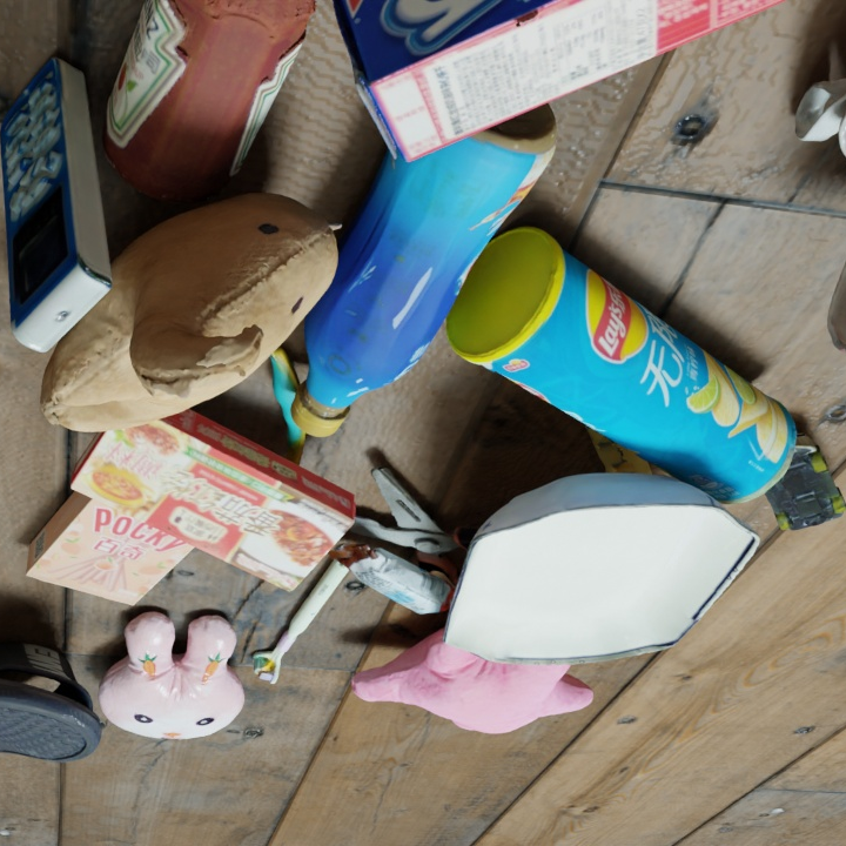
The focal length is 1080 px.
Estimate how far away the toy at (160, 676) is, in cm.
87.9
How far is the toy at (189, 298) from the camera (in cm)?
45.3
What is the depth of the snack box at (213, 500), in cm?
63.2
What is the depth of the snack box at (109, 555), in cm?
71.8
